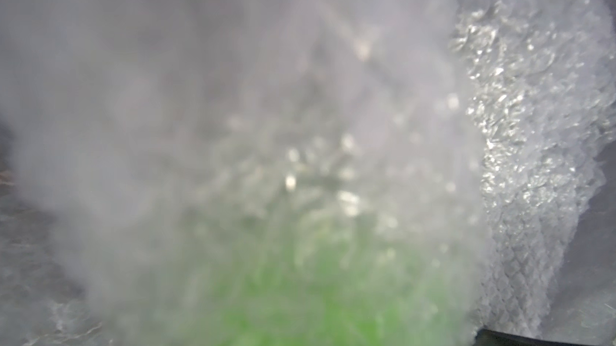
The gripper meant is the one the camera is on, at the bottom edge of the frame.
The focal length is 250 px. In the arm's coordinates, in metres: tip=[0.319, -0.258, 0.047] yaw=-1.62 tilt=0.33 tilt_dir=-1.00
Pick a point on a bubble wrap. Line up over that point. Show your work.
Bubble wrap: pixel (534, 39)
Where the gripper would land: (289, 286)
Error right in the picture: about 0.123 m
Error up in the picture: about 0.110 m
Picture right, in the arm's axes = (cos(yaw), sin(yaw)) = (cos(-1.62), sin(-1.62)) = (-0.049, -0.999)
Picture up, in the arm's axes = (-sin(yaw), cos(yaw)) = (0.999, -0.049)
Move = error right * picture right + error up * picture up = 0.123 * (-0.049, -0.999) + 0.110 * (0.999, -0.049) = (0.104, -0.128) m
Target = tip + move = (0.319, -0.258) + (0.104, -0.128) = (0.423, -0.386) m
Length of the move = sqrt(0.104^2 + (-0.128)^2) = 0.165 m
Lined up already (within 0.02 m)? 0.165 >= 0.02, so no
